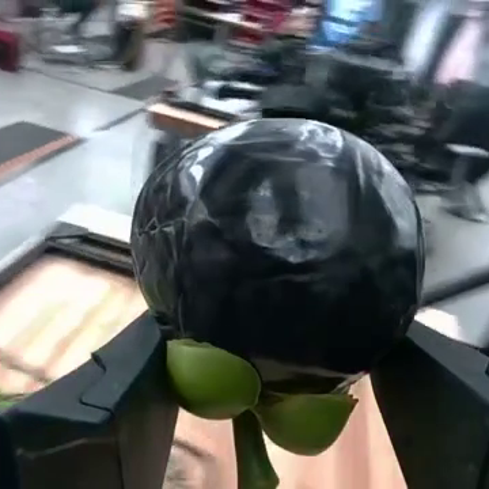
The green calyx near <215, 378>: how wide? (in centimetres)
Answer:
Probably around 1.7cm.
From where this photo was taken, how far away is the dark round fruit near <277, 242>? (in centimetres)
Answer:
Estimated at 8.0cm.
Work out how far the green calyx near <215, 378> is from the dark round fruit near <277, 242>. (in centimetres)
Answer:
They're about 2.8cm apart.
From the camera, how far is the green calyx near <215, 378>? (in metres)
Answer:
The depth is 0.082m.
